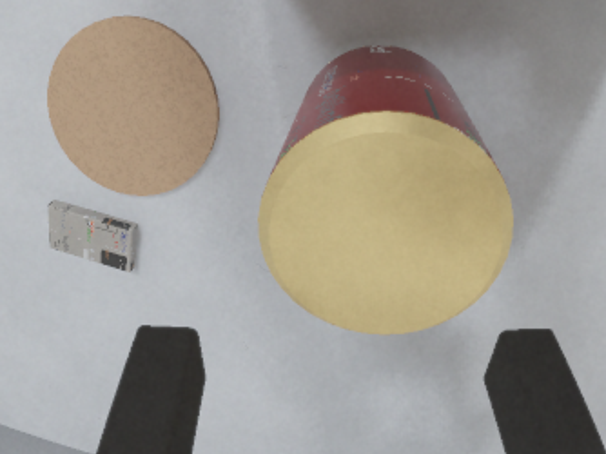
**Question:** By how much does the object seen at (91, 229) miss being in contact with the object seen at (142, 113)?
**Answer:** approximately 18 mm

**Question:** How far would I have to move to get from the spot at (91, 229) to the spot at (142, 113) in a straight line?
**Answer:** approximately 78 mm

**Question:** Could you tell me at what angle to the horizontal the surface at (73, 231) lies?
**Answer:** approximately 0°

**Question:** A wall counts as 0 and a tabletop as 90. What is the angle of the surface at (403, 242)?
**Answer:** approximately 90°

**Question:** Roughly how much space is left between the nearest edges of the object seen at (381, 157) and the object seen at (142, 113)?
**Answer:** approximately 41 mm

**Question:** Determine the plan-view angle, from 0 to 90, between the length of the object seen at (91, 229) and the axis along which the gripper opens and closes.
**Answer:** approximately 13°

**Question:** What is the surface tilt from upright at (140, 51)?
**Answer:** approximately 90°

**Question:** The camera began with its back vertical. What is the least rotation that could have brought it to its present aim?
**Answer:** approximately 59°

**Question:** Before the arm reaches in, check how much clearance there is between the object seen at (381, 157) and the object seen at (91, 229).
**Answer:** approximately 108 mm

